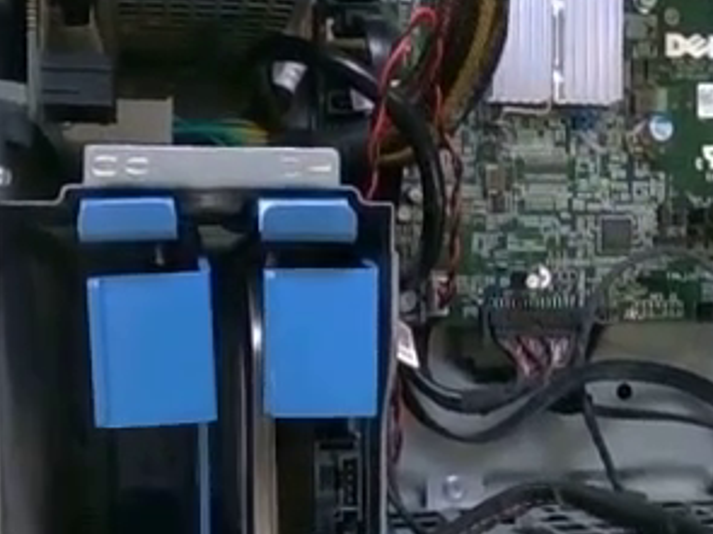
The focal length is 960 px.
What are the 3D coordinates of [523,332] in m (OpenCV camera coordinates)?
(0.054, 0.022, 0.314)

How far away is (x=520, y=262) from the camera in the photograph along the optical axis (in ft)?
1.04

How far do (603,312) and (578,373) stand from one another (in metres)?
0.02

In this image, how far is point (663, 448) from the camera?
33.7cm

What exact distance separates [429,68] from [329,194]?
91 millimetres

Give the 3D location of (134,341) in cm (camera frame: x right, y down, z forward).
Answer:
(-3.8, 1.3, 16.1)

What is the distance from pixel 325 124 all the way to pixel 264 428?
13.5 cm

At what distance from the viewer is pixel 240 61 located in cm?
30.0

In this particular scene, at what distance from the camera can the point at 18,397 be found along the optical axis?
16.9 centimetres

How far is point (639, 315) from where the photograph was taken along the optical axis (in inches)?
12.86

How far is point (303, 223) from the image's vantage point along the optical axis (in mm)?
164

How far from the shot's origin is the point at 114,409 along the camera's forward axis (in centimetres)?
15.9

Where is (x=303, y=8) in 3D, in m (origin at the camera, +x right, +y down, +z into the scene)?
(-0.014, -0.066, 0.255)

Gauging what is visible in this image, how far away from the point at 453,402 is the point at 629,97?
116 mm

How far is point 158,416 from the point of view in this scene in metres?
0.16

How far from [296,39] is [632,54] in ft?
0.45

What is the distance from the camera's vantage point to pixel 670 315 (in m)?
0.33
